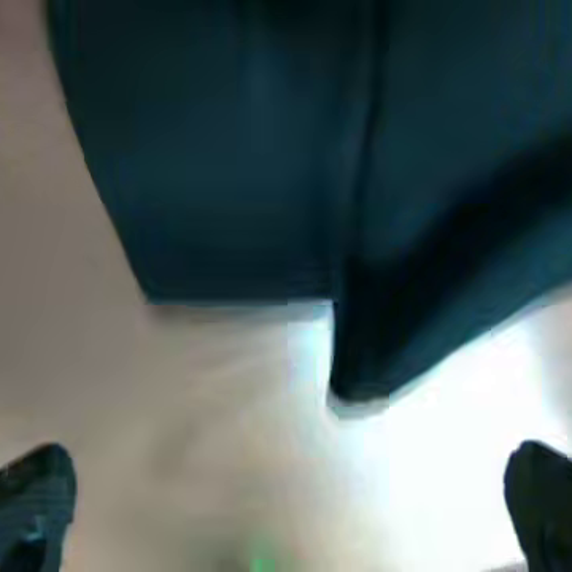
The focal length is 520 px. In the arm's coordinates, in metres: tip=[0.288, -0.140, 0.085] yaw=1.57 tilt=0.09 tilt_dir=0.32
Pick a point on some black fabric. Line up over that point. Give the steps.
Black fabric: pixel (258, 145)
Going straight down, the gripper lands at: (281, 241)
Gap right in the image ≈ -0.008 m
Gap up in the image ≈ 0.034 m
Image right, in the arm's axes = (cos(yaw), sin(yaw)) = (cos(1.57), sin(1.57)) = (0.001, 1.000)
Image up, in the arm's axes = (-sin(yaw), cos(yaw)) = (-1.000, 0.001)
Move = gap right * image right + gap up * image up = -0.008 * (0.001, 1.000) + 0.034 * (-1.000, 0.001) = (-0.034, -0.008) m
Goal = tip + move = (0.288, -0.140) + (-0.034, -0.008) = (0.254, -0.148) m
Length of the move = sqrt((-0.034)^2 + (-0.008)^2) = 0.035 m
Lined up before the move (within 0.02 m)? 0.035 >= 0.02, so no
